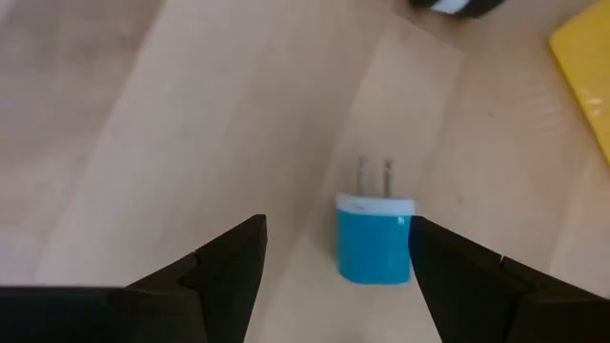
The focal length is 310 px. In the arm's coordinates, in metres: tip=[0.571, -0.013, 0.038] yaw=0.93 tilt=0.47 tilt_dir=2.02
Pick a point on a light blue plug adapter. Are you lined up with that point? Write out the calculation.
Light blue plug adapter: pixel (375, 241)
Going straight down, the gripper lands at: (312, 220)
Gap right in the image ≈ 0.018 m
Gap up in the image ≈ -0.006 m
Image right, in the arm's axes = (cos(yaw), sin(yaw)) = (cos(0.93), sin(0.93)) = (0.598, 0.802)
Image up, in the arm's axes = (-sin(yaw), cos(yaw)) = (-0.802, 0.598)
Move = gap right · image right + gap up · image up = 0.018 · (0.598, 0.802) + (-0.006) · (-0.802, 0.598) = (0.016, 0.011) m
New position = tip + move = (0.571, -0.013) + (0.016, 0.011) = (0.587, -0.002) m
Distance to move = √(0.016² + 0.011²) = 0.019 m
Lined up (within 0.02 m)? 0.019 < 0.02, so yes
